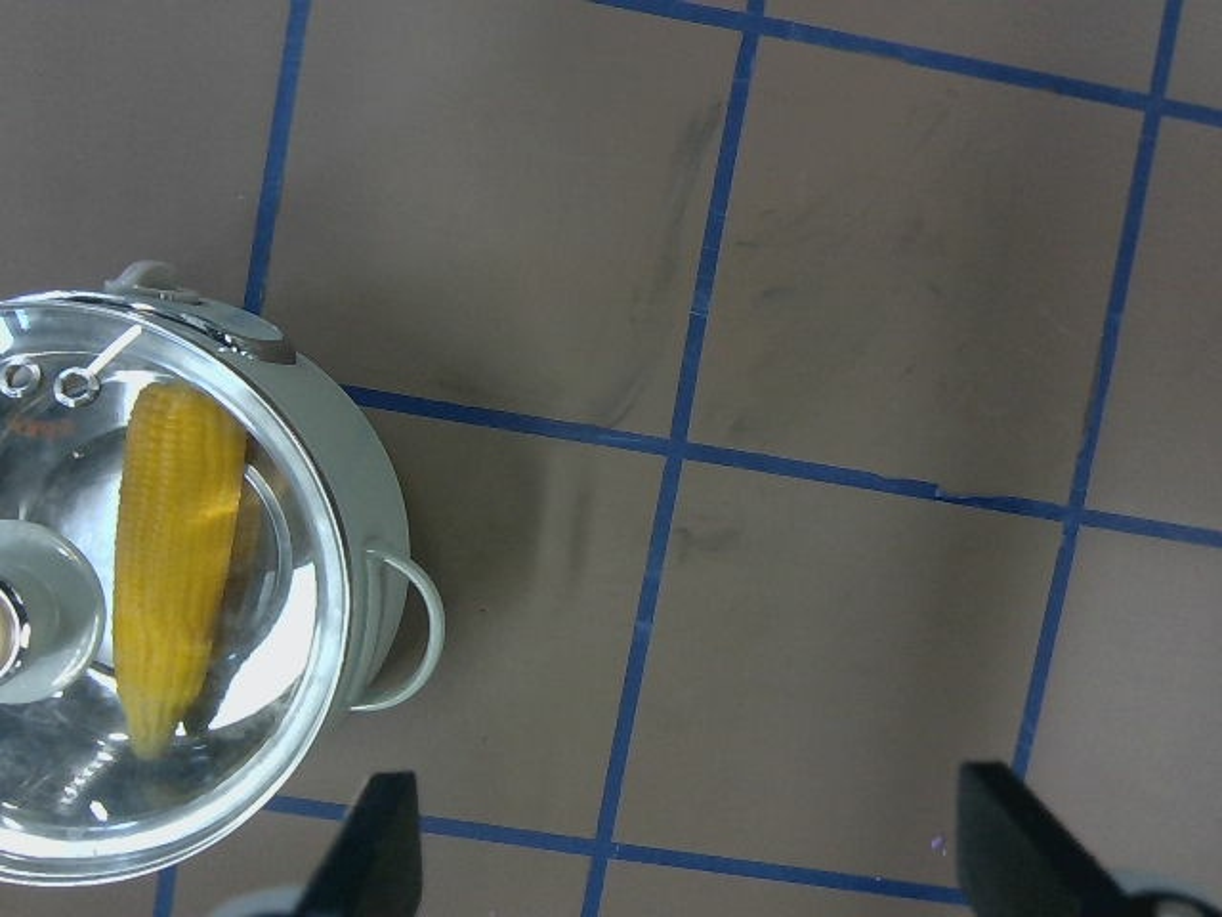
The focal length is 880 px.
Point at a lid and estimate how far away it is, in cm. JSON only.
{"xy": [155, 721], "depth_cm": 41.3}
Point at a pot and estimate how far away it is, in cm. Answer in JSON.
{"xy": [319, 572], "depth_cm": 37.1}
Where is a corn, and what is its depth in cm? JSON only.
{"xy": [184, 459], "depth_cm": 39.6}
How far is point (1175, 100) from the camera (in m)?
0.500
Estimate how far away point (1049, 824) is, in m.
0.122
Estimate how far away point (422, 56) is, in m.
0.477
